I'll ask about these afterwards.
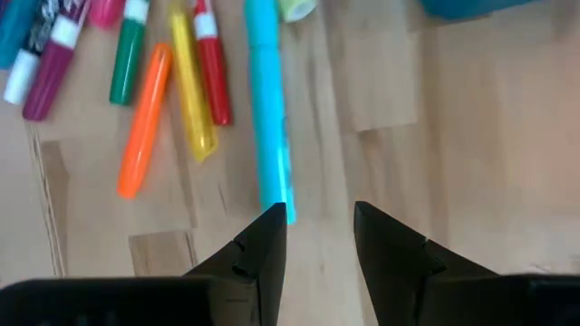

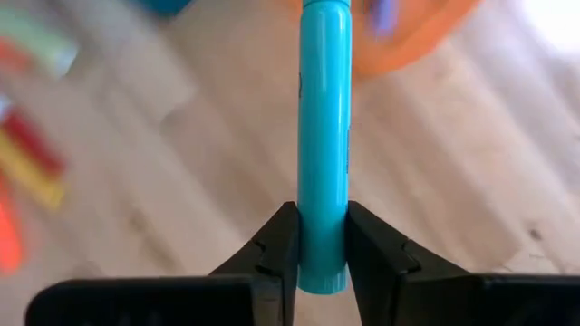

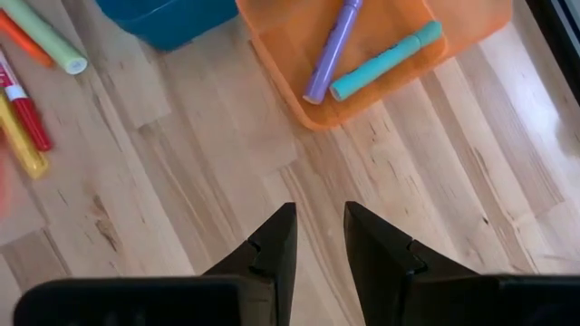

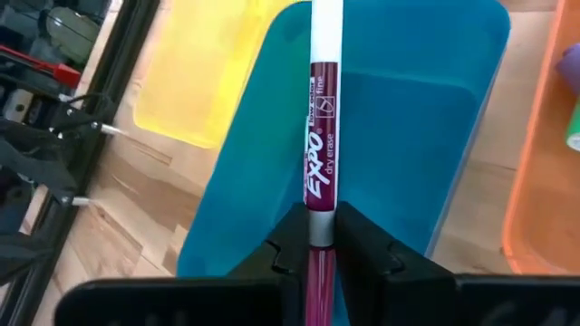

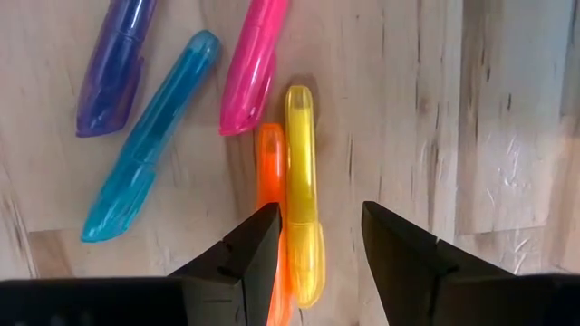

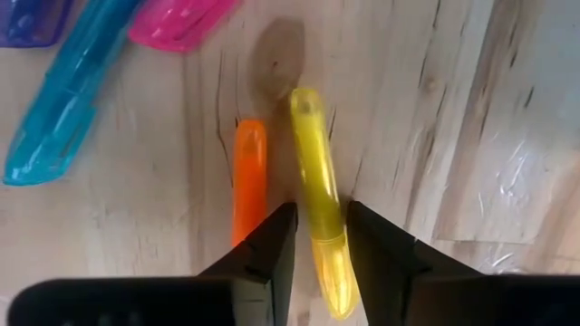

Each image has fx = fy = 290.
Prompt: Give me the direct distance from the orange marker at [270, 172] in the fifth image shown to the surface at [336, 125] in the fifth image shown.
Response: 3.2 centimeters

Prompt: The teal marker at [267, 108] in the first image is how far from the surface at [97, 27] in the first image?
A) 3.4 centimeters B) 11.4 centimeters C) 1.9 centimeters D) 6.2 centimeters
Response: B

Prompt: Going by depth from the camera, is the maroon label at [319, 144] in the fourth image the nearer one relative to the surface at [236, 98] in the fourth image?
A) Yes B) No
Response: A

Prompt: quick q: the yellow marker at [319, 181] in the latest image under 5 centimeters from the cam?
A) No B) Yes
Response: A

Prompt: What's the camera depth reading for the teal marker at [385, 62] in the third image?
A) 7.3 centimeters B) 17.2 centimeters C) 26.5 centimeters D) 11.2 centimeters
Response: C

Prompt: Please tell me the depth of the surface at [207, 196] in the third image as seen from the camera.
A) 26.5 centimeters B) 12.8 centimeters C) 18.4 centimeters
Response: A

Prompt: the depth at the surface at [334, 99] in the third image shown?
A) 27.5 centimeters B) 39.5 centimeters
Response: A

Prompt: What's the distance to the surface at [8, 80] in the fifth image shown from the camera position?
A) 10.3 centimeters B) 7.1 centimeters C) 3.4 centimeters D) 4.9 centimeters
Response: A

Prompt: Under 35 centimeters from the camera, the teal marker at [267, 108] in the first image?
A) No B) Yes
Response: B

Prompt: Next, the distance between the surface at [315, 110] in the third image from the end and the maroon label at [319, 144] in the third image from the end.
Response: 1.1 centimeters

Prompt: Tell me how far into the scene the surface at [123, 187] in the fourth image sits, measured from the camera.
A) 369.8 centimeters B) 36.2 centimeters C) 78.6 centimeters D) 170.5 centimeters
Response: B

